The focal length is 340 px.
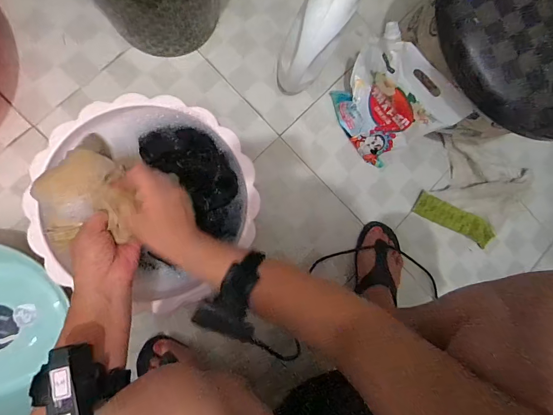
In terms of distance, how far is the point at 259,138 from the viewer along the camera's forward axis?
0.638 meters

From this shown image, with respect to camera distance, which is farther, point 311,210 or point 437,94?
point 311,210

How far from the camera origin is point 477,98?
454 millimetres

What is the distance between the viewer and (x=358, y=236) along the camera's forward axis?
0.675m

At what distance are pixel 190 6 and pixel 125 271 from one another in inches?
14.64

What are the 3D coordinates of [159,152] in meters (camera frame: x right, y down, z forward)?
(-0.180, -0.086, 0.530)

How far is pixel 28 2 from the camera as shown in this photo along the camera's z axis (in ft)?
1.947

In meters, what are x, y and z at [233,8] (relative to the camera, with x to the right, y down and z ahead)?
(-0.080, -0.377, 0.632)

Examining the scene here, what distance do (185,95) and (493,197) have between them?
0.657 meters

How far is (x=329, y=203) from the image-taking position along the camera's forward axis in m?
0.670

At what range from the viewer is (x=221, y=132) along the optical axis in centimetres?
52.7

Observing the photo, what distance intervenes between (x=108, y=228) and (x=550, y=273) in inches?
17.86

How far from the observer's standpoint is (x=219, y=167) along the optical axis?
0.532 meters

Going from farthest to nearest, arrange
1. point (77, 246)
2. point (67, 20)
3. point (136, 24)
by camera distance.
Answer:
1. point (67, 20)
2. point (136, 24)
3. point (77, 246)

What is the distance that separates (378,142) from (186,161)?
1.147ft

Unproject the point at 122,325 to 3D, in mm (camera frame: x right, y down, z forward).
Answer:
(-168, 128, 389)

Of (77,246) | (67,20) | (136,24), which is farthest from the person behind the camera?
(67,20)

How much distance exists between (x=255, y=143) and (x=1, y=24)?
1.552ft

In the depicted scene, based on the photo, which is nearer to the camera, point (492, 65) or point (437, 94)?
point (492, 65)

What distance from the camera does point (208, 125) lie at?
0.521 m

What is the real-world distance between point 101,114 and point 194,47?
0.739 feet

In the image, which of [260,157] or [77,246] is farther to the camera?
[260,157]

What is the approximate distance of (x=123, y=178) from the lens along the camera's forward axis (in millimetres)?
401
